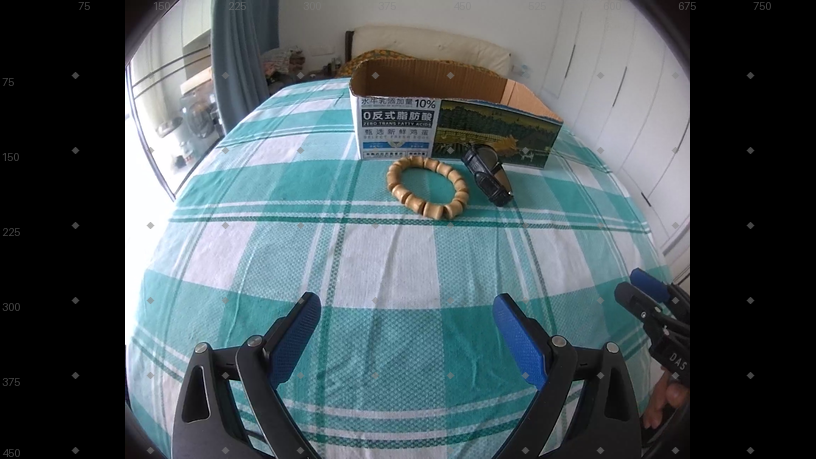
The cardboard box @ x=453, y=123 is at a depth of 214 mm.
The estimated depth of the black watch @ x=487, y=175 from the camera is 199 mm.
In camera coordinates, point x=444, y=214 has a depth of 191 mm.
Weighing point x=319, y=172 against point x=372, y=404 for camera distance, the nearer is point x=372, y=404.
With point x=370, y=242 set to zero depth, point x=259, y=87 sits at 939 mm.
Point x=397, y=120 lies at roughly 206 mm from the camera.
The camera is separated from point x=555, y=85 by 1671 mm.
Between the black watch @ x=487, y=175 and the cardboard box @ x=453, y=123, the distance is 71 mm.
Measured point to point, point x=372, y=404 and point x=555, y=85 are 3035 mm apart.
